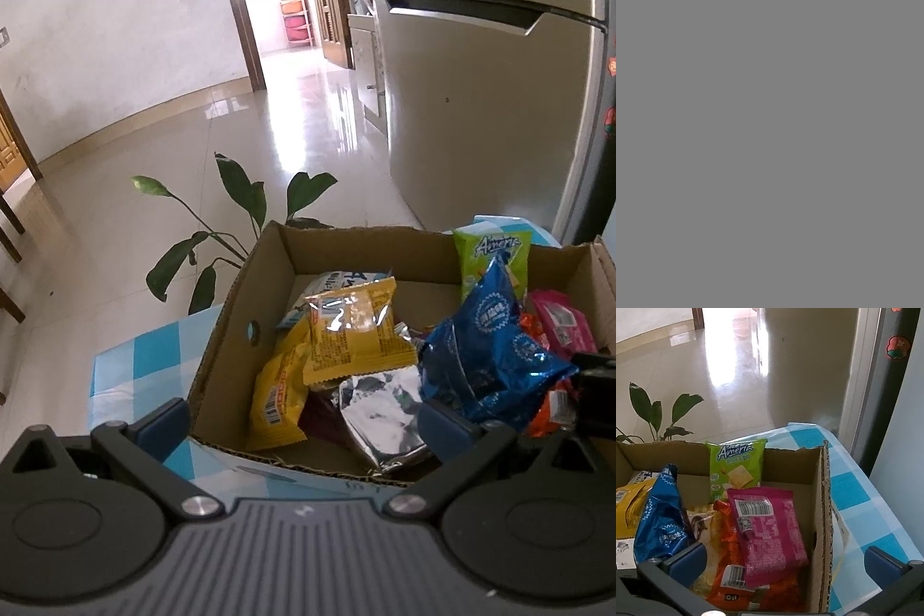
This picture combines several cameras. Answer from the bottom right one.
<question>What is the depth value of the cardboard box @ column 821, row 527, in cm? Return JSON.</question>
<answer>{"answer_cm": 20.0}</answer>
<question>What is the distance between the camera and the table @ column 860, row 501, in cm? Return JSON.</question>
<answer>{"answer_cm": 32.4}</answer>
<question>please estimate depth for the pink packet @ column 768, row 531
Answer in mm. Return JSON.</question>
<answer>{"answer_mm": 200}</answer>
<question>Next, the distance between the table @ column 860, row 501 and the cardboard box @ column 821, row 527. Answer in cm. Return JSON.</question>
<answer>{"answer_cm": 14.5}</answer>
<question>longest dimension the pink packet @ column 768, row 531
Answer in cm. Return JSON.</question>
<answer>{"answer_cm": 8.4}</answer>
